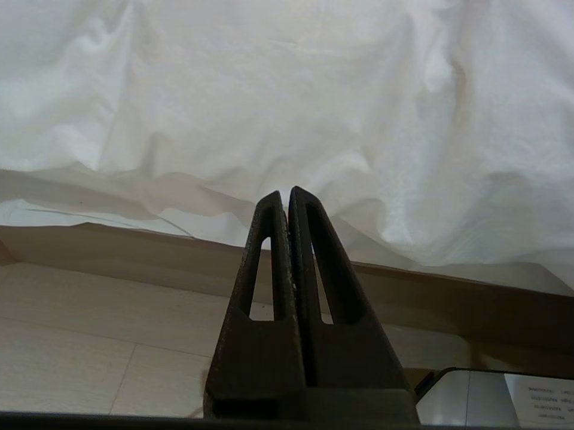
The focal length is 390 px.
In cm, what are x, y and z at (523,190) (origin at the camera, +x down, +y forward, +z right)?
(-1.9, 31.7, 18.2)

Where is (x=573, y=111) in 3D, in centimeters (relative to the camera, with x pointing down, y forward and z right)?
(-7.6, 30.5, 21.0)

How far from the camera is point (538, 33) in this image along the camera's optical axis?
1.054 ft

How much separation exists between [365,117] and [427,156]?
6.1 centimetres

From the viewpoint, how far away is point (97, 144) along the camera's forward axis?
35.1 cm

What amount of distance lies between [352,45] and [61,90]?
0.255 m

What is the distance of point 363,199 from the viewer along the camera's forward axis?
0.352 m

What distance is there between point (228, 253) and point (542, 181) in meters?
0.462

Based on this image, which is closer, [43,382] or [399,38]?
[399,38]

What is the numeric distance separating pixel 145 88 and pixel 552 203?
1.126 feet

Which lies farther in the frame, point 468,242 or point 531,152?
point 468,242

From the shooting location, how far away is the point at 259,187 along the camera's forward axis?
1.194 feet

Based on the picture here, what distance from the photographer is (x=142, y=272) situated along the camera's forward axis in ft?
2.501

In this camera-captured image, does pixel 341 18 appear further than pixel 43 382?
No

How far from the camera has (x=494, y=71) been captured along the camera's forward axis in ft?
1.052

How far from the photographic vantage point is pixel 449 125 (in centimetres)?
32.8

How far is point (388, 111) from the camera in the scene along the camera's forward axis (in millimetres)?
336
